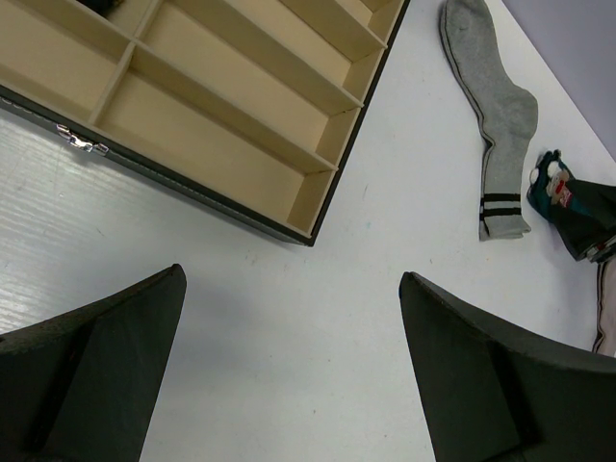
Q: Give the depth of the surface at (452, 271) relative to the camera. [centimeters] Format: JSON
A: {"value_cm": 45.4}
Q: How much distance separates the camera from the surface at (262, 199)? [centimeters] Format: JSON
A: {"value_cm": 31.7}
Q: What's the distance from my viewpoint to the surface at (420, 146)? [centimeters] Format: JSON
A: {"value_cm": 41.1}
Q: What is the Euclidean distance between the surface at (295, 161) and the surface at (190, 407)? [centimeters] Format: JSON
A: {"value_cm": 21.9}
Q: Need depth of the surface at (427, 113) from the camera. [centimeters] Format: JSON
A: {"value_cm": 41.5}
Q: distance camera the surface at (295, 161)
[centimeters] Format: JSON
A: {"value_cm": 31.9}
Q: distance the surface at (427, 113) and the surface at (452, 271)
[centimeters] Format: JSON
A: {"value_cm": 18.9}
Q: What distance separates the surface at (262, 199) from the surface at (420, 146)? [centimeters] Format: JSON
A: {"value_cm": 19.9}
